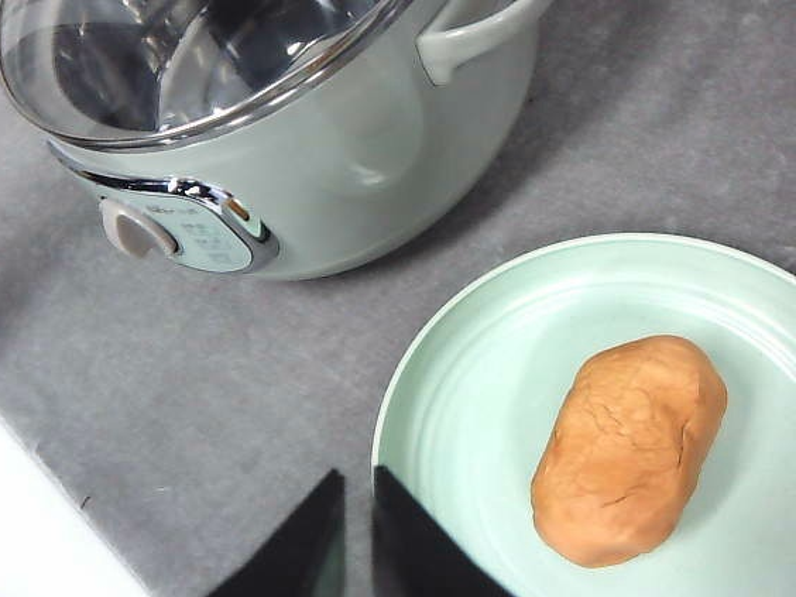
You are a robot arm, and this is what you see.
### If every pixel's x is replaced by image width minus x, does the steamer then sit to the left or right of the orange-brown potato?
Right

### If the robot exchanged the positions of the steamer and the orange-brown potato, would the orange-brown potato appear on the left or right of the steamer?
Left

